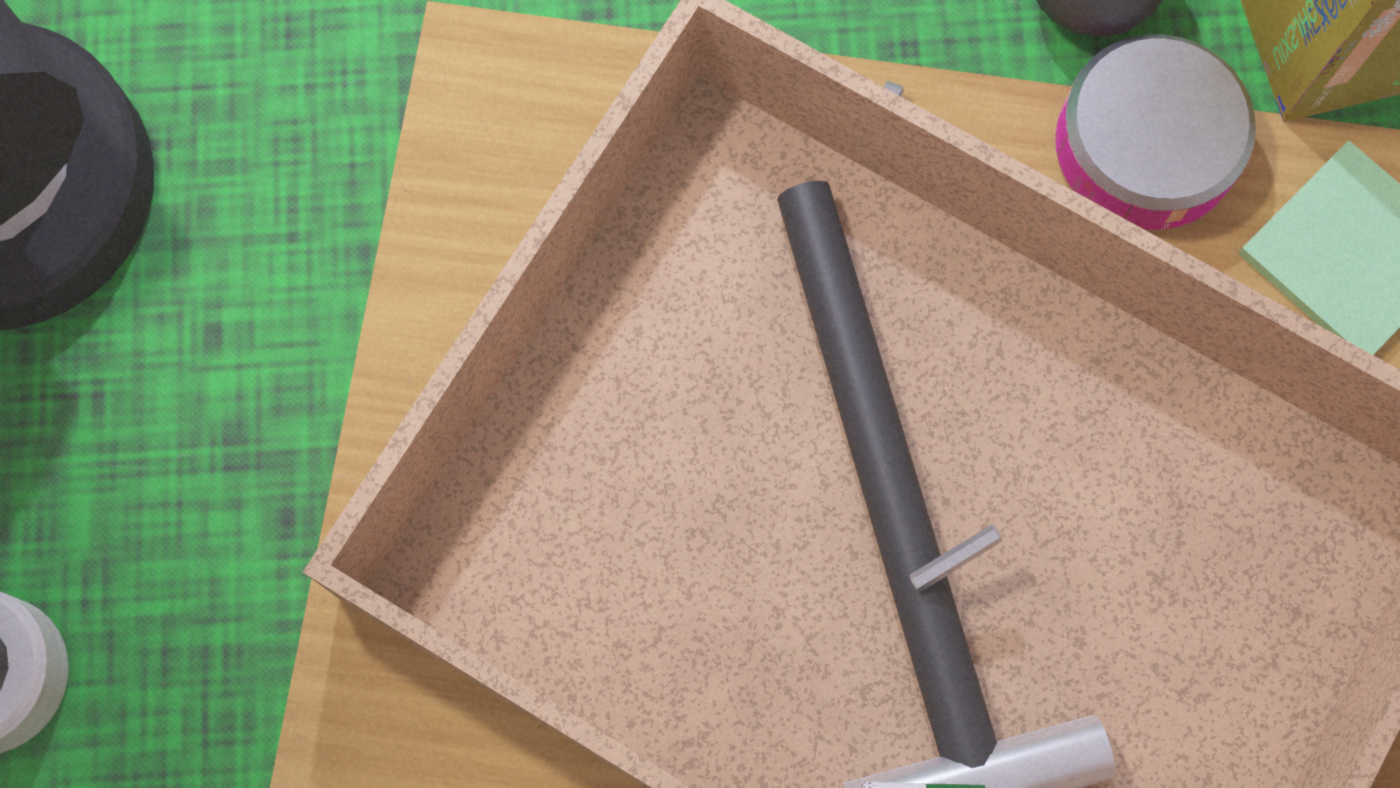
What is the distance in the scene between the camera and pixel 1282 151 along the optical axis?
856 mm

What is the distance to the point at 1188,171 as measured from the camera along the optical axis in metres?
0.82

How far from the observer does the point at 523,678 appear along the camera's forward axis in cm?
79.4

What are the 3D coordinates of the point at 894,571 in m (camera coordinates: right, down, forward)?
(0.083, 0.076, 0.784)

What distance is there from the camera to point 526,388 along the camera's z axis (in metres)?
0.83

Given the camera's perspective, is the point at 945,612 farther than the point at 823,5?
No

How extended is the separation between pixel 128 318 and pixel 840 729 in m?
0.37

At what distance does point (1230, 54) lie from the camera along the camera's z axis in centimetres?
86.9

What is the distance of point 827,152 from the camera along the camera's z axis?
85.4 centimetres

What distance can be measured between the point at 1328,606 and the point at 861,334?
23.4 cm

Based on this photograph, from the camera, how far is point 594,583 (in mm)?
804

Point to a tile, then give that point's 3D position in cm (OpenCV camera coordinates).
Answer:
(1338, 249), at (29.0, -6.6, 83.6)

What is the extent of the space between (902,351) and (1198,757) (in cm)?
21.7

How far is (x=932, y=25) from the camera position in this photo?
2.867 ft

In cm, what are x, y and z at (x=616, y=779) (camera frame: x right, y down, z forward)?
(-3.6, 16.4, 78.6)

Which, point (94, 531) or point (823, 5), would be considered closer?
point (94, 531)

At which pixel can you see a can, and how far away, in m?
(1155, 130), 0.822 m

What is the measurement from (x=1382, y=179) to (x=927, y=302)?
0.713 feet
